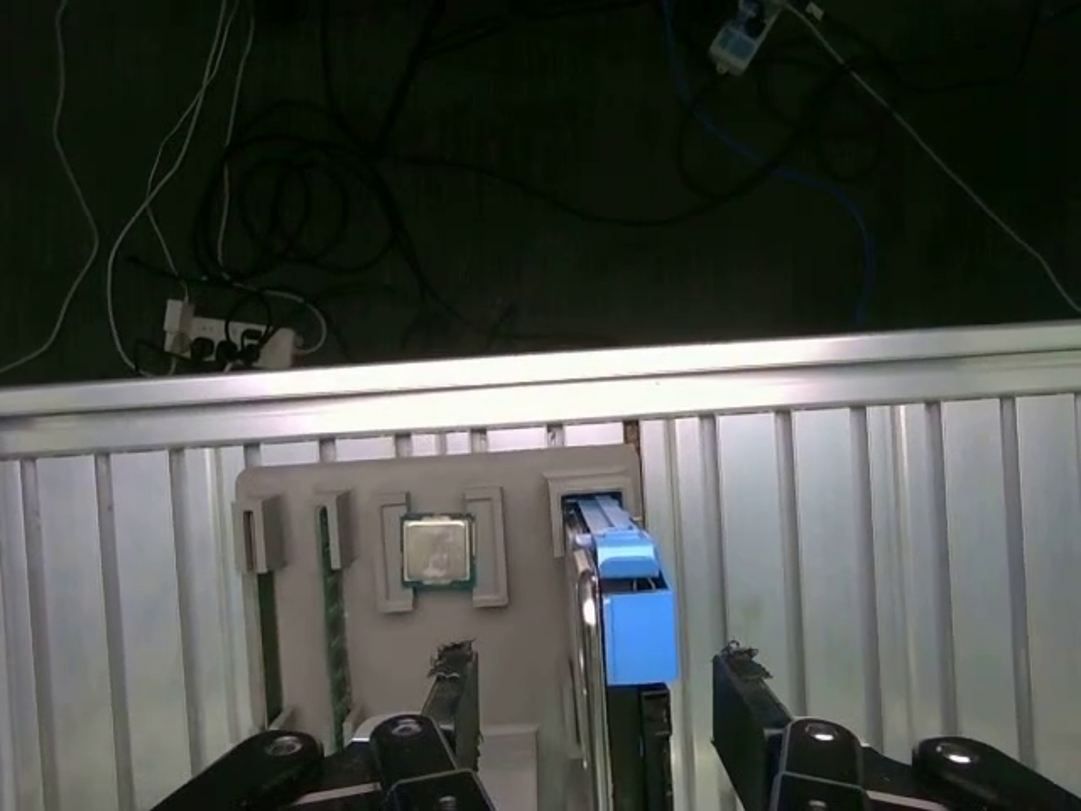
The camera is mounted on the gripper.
What's the grasp width for the square silver processor chip? 3.4 centimetres
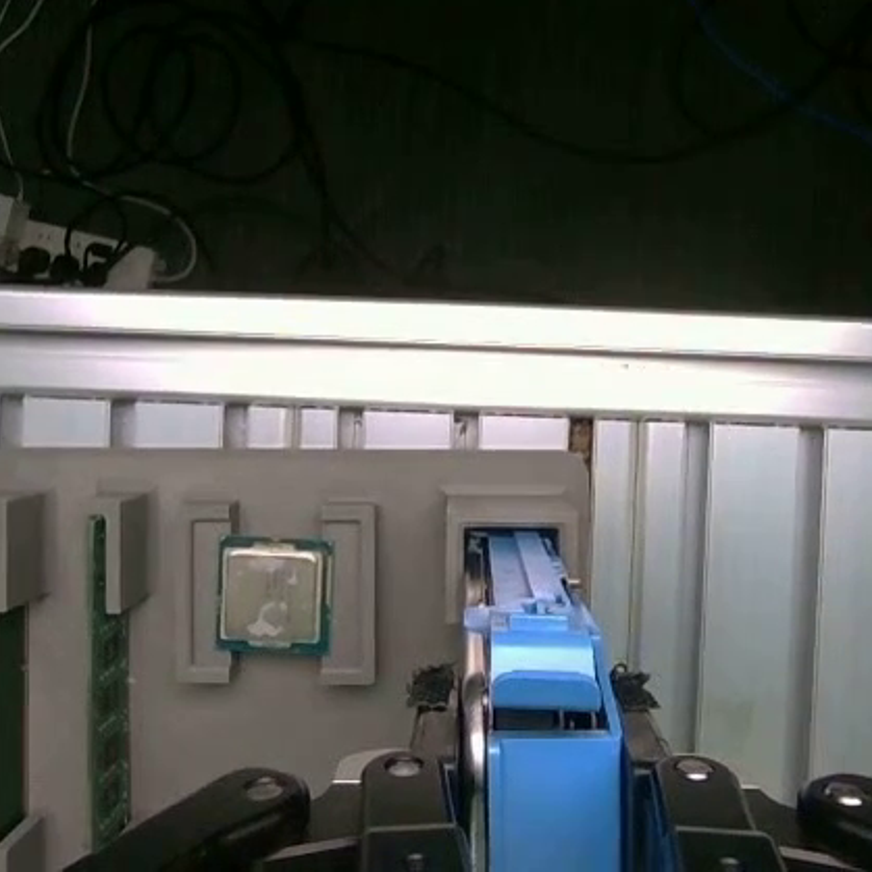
What's the grasp width for the processor chip? 3.5 centimetres
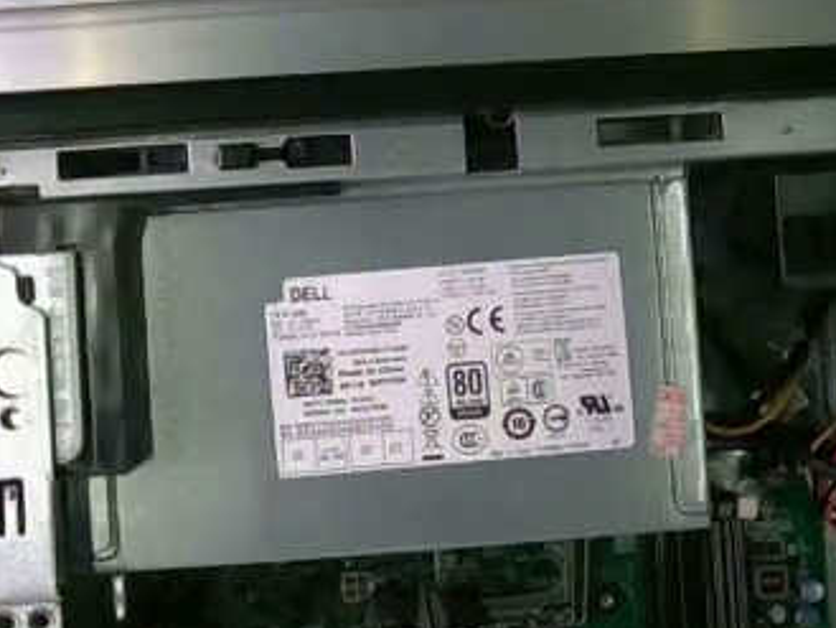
What's the grasp width for the white label at <443, 364>? 4.1 centimetres
